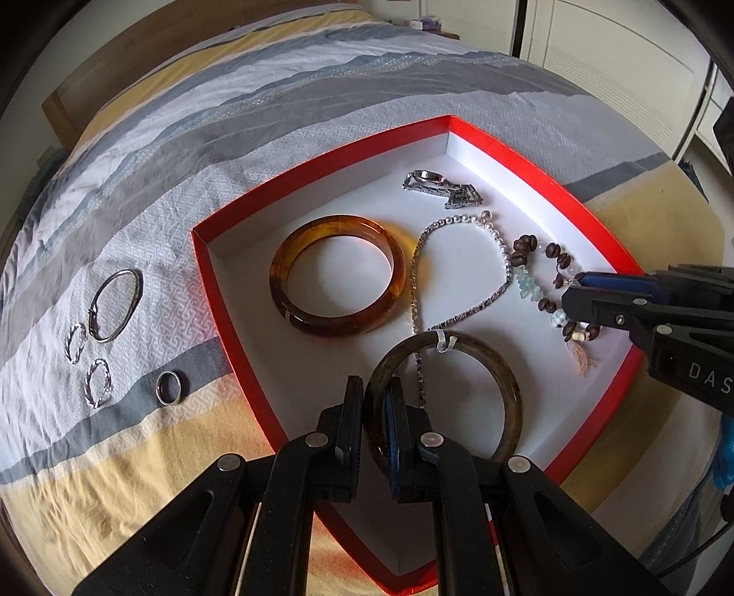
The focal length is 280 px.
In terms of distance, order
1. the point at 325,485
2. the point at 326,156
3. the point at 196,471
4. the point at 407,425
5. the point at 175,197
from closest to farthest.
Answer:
the point at 325,485 → the point at 407,425 → the point at 196,471 → the point at 326,156 → the point at 175,197

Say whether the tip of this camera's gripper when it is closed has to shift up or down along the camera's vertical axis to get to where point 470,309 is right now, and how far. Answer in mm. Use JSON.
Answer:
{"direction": "up", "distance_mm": 36}

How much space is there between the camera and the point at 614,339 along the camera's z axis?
12.9 centimetres

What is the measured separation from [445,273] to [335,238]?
7.0 cm

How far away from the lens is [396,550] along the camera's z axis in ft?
0.306

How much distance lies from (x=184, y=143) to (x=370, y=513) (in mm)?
421

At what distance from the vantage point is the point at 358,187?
18.5 cm

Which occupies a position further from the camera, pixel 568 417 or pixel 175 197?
pixel 175 197

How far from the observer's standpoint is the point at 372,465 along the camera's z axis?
11.3 cm

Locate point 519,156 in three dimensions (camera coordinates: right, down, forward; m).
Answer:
(0.098, -0.105, 0.151)

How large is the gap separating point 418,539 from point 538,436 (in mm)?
76

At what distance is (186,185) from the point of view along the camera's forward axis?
206 mm

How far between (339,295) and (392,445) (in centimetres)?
9.1

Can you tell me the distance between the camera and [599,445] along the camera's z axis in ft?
0.341

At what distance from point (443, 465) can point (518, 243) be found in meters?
0.144

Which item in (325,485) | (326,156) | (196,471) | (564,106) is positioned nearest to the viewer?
(325,485)

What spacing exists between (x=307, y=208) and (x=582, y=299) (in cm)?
17.2

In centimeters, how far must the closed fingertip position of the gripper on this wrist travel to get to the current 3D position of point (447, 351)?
4.0

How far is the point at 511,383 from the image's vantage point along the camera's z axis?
0.389ft

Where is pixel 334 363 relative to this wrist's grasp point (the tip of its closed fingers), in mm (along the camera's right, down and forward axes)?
(-19, -10, 5)

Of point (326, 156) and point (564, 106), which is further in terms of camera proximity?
point (564, 106)

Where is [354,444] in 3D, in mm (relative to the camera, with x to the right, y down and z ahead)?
(-6, 40, 79)

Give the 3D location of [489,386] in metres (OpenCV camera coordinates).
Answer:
(0.057, 0.036, 0.128)

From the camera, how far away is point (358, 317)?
0.138 meters

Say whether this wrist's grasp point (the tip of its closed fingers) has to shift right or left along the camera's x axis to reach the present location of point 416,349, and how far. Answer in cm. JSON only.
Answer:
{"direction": "right", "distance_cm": 1.9}

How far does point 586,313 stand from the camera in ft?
0.371
